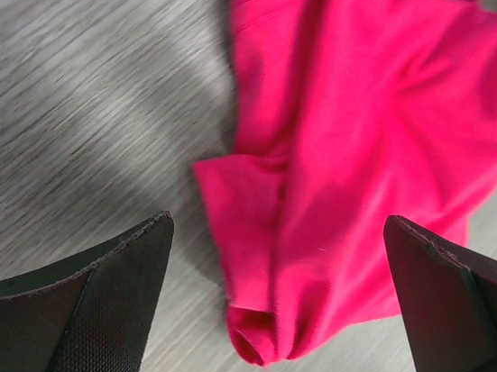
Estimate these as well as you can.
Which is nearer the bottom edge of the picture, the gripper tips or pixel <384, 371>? Pixel <384, 371>.
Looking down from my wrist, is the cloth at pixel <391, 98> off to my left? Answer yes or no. No.
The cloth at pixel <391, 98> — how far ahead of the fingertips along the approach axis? 5.8 cm.
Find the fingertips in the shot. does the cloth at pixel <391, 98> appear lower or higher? Higher.
